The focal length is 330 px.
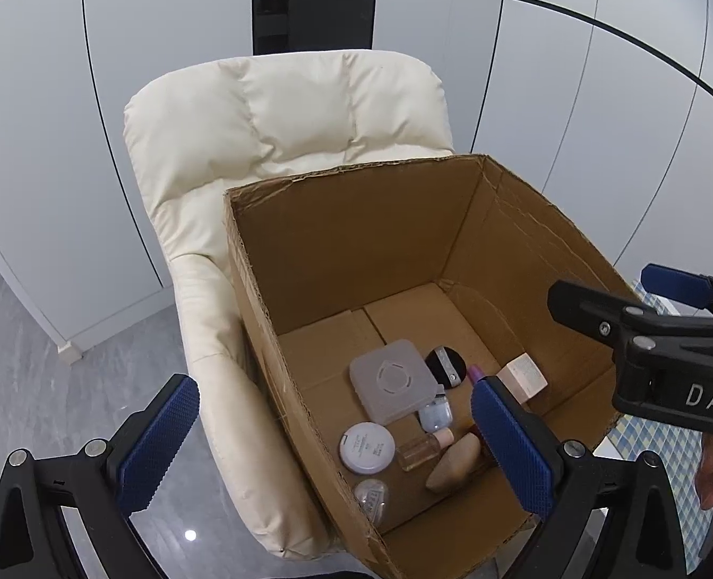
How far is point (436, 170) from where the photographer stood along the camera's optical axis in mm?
318

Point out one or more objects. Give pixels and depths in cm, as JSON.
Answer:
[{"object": "pale pink cap", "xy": [444, 437], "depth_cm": 30.6}, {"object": "cream padded chair", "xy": [283, 128], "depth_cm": 41.4}, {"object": "open cardboard box", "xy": [363, 245], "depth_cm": 34.7}]

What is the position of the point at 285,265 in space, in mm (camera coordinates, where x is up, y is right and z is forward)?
(23, -68, 310)

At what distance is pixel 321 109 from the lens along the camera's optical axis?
1.406 feet

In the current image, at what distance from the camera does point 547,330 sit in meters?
0.333

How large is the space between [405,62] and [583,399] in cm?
54.6

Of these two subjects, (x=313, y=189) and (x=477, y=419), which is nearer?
(x=477, y=419)

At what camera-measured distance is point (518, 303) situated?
36.7 cm

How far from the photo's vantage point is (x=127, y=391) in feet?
2.319

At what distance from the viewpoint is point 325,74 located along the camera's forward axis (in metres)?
0.411

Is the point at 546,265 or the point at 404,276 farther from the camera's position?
the point at 404,276

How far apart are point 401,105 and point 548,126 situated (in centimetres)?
106.9

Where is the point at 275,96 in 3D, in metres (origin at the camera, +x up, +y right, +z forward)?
(0.271, -0.110, 0.388)

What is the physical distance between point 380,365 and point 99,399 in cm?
84.3

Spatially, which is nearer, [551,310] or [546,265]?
[551,310]

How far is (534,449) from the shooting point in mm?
68

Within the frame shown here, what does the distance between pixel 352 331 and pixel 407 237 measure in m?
0.135

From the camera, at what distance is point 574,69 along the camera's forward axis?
85.5 centimetres
